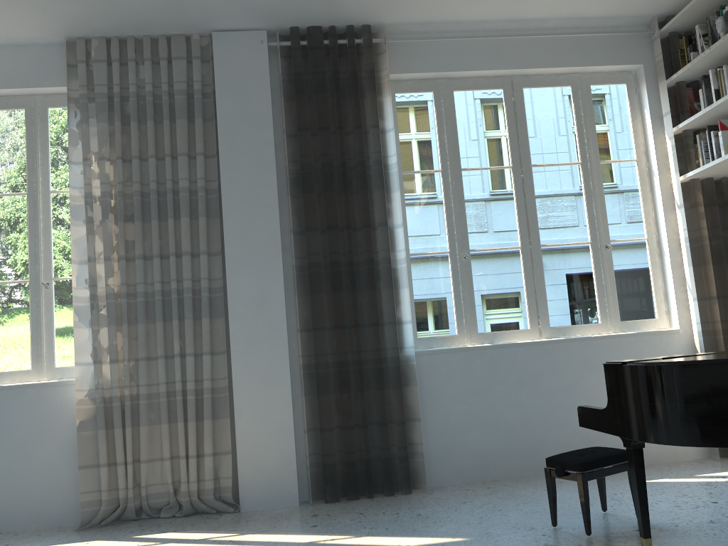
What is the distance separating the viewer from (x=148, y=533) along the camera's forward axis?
3.66m

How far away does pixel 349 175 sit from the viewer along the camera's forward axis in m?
4.44

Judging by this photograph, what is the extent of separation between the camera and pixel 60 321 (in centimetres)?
425

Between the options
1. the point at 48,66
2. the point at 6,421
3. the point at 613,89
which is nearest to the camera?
the point at 6,421

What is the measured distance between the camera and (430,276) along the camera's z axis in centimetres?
452

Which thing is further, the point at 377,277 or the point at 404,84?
the point at 404,84

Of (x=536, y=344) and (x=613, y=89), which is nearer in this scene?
(x=536, y=344)

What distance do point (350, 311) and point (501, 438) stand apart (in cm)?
136

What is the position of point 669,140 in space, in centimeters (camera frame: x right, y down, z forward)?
(223, -103, 461)

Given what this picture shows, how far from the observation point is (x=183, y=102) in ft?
14.1

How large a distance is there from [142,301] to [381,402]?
1.70 meters

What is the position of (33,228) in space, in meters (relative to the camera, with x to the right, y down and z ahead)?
(-2.25, -0.36, 4.30)

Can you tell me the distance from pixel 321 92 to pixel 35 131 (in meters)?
2.00

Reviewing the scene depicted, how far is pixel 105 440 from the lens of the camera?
3.96m

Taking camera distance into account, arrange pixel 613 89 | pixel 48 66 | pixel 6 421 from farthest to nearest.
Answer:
pixel 613 89, pixel 48 66, pixel 6 421

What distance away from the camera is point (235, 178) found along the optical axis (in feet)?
13.9

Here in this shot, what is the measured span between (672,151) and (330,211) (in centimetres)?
253

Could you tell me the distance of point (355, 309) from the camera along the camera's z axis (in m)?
4.20

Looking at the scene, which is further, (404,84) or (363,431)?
(404,84)

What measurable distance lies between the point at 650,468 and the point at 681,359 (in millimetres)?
2287

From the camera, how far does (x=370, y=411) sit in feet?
14.0

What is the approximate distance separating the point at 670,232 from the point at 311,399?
2.87m

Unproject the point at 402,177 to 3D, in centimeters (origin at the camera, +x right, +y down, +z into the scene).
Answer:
(28, -75, 458)
